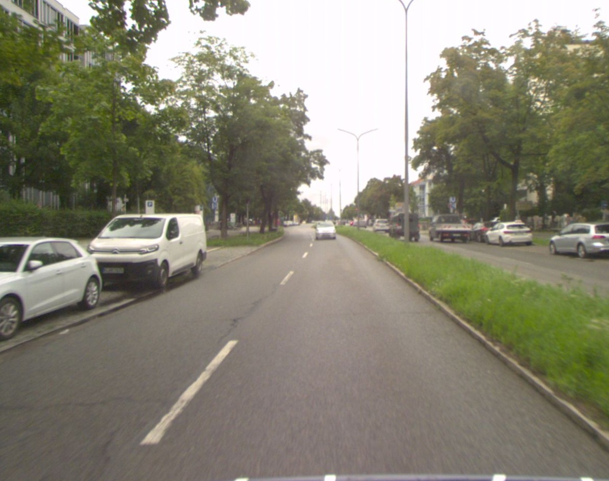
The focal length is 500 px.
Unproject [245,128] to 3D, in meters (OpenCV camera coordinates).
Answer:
(-3.67, -7.17, 32.03)

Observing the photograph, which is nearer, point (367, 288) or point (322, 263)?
point (367, 288)

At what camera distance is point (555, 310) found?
22.0ft

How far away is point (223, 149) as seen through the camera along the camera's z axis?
35242mm

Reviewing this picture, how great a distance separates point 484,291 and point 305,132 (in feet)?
139

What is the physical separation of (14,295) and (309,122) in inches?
1719

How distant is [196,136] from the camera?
1266 inches

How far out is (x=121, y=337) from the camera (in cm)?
787

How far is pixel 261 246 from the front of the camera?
3188cm

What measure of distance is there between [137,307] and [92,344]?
484 cm

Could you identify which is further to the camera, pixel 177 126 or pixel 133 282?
pixel 177 126

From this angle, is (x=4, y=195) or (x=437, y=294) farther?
(x=4, y=195)

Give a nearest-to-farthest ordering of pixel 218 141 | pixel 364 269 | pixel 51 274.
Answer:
pixel 51 274
pixel 364 269
pixel 218 141

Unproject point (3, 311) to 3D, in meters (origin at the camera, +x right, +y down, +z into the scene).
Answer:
(-4.16, 0.97, 7.24)

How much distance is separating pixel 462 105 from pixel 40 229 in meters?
30.2

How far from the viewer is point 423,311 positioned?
8887 millimetres

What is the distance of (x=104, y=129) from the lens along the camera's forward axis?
54.0 ft

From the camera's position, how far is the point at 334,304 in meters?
9.78

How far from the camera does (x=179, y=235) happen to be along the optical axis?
14.2 meters

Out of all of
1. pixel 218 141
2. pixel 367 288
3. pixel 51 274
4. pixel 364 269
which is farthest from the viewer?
pixel 218 141

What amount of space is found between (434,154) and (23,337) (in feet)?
151

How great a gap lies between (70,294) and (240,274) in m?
7.45

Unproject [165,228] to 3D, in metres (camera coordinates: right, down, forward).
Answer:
(-3.63, -0.34, 13.45)
